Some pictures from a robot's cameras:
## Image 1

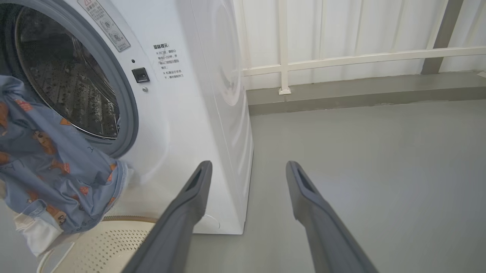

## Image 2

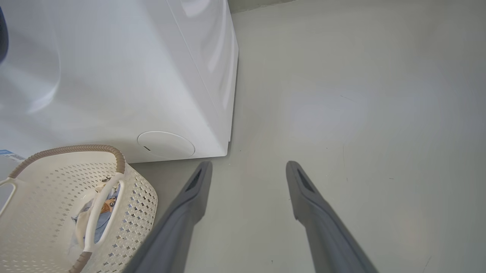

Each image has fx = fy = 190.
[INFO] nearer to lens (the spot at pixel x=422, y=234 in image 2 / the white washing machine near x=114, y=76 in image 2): The white washing machine near x=114, y=76 in image 2.
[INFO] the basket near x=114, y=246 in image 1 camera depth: 523 millimeters.
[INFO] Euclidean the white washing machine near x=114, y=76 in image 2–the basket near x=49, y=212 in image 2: 405 millimeters.
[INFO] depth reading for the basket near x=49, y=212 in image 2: 396 millimeters.
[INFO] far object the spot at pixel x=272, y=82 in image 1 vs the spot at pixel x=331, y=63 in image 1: The spot at pixel x=272, y=82 in image 1.
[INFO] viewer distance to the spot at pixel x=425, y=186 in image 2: 301 millimeters.
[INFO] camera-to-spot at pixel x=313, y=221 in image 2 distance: 73 millimeters.
